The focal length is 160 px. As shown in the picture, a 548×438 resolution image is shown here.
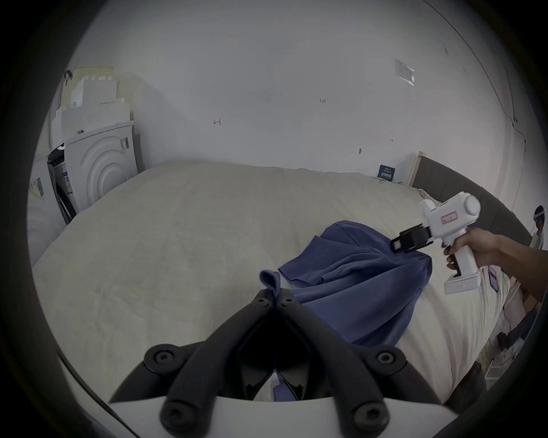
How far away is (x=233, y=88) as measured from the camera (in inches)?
29.42

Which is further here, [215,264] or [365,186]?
[365,186]

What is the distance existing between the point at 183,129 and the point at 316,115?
86.6 centimetres

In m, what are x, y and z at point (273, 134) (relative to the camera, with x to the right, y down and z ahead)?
(-0.006, -0.536, 0.926)

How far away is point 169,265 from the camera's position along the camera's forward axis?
0.269m

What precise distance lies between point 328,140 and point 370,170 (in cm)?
42.9

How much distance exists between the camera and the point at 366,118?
86.5 cm

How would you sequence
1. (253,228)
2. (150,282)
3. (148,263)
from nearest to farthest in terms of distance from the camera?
(150,282)
(148,263)
(253,228)

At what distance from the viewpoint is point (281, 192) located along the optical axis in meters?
0.607

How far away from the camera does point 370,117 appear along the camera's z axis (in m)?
0.861

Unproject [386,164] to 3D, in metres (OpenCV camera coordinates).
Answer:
(0.896, -0.446, 1.053)

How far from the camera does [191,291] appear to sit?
0.235m

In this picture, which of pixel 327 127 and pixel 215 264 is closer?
pixel 215 264

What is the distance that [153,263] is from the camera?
0.866ft

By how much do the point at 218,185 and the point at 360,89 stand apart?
3.601ft

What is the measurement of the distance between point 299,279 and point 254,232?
164mm

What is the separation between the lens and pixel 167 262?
10.77 inches

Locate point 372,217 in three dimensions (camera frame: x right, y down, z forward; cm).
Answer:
(35.1, -0.7, 51.6)

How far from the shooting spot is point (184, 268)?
0.271 meters

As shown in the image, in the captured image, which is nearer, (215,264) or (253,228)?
(215,264)

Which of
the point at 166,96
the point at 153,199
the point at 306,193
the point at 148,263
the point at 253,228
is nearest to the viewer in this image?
the point at 148,263

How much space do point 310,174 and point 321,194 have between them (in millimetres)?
265

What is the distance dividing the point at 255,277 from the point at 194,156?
1.001 meters
